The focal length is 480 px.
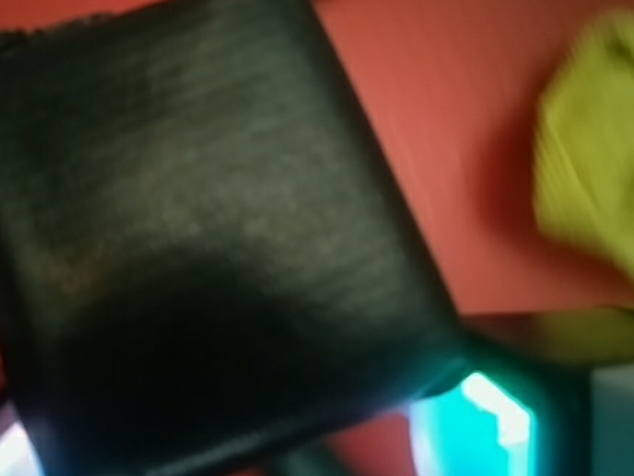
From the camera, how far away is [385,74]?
0.529 ft

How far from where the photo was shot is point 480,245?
0.529ft

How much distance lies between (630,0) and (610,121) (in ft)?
0.245

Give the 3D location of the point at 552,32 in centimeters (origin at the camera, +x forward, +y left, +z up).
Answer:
(16.9, -8.2, 7.1)

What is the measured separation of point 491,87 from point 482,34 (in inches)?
0.75

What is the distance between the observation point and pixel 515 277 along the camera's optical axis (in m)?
0.162

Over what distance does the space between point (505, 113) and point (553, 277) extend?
0.056 meters

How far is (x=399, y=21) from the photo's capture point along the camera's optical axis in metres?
0.163

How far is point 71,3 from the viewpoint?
0.150m

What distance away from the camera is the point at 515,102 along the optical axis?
0.166 meters

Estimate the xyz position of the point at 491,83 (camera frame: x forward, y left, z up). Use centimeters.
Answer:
(16.5, -5.9, 5.2)

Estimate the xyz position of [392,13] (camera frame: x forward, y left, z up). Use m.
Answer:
(0.163, -0.026, 0.076)

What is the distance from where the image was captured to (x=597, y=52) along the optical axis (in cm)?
13.9

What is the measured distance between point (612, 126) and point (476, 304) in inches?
2.52

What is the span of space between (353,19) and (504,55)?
0.173ft

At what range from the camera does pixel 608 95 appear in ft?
0.445

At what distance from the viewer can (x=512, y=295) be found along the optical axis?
162 mm

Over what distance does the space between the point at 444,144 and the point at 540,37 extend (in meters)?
0.052
